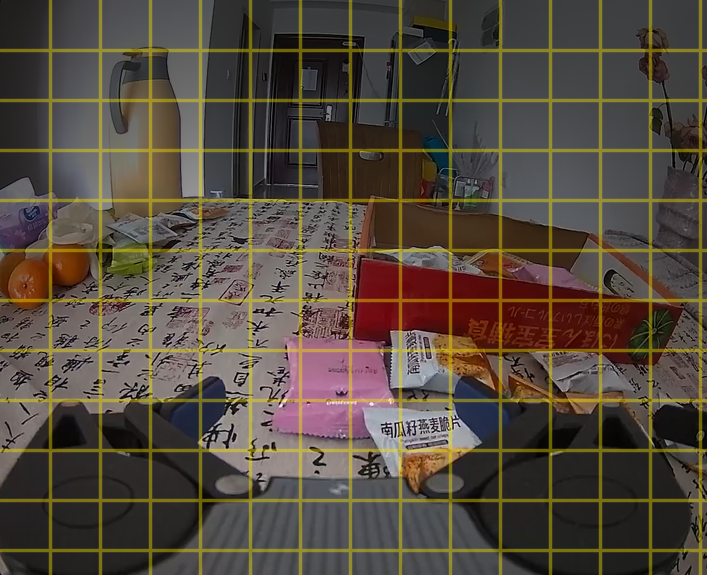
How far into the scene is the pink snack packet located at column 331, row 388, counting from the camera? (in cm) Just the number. 20.1
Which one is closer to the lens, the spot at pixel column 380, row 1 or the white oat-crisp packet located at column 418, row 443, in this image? white oat-crisp packet located at column 418, row 443
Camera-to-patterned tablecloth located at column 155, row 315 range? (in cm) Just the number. 27.9
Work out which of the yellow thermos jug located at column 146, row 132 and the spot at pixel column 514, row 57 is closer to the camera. yellow thermos jug located at column 146, row 132
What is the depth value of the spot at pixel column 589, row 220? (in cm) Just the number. 110.8
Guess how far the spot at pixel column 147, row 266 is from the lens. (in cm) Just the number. 35.2
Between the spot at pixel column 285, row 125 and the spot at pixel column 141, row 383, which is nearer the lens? spot at pixel column 141, row 383
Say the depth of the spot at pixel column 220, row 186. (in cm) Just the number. 291.5
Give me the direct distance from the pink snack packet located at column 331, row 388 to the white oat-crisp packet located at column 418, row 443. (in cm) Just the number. 5.9
